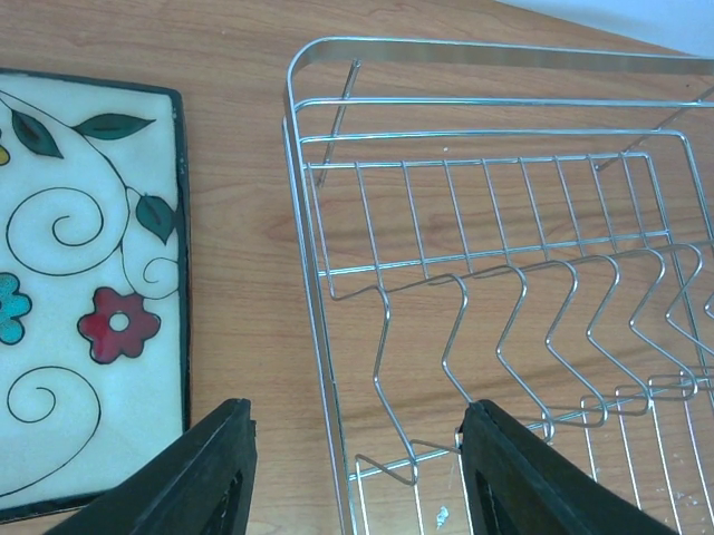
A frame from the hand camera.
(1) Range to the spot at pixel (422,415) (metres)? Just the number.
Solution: 0.272
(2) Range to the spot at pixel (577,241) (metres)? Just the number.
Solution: 0.329
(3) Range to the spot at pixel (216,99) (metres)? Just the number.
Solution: 0.268
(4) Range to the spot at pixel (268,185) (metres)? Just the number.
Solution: 0.268
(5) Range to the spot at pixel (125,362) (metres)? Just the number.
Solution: 0.217
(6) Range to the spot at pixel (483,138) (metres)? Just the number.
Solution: 0.322
